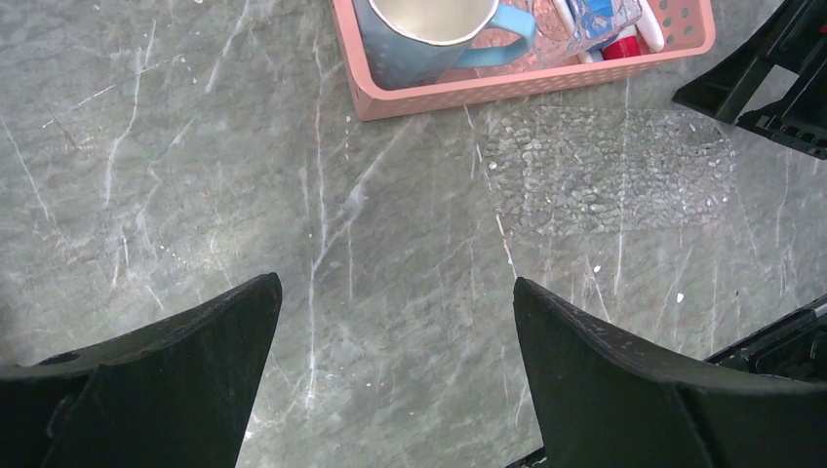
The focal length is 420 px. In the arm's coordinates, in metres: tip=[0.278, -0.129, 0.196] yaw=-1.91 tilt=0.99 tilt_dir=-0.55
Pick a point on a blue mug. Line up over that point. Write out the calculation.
Blue mug: pixel (429, 35)
Spot straight below the gripper: (332, 274)
Gap right in the picture ≈ 0.037 m
Gap up in the picture ≈ 0.138 m
Picture right, in the arm's axes = (cos(yaw), sin(yaw)) = (cos(-1.91), sin(-1.91)) = (-0.333, -0.943)
Picture up, in the arm's axes = (-sin(yaw), cos(yaw)) = (0.943, -0.333)
Move = gap right * picture right + gap up * picture up = 0.037 * (-0.333, -0.943) + 0.138 * (0.943, -0.333) = (0.118, -0.081) m
Target = tip + move = (0.278, -0.129) + (0.118, -0.081) = (0.396, -0.210) m
Distance to move = sqrt(0.118^2 + (-0.081)^2) = 0.143 m
Lined up to begin with (within 0.02 m)? 0.143 >= 0.02, so no
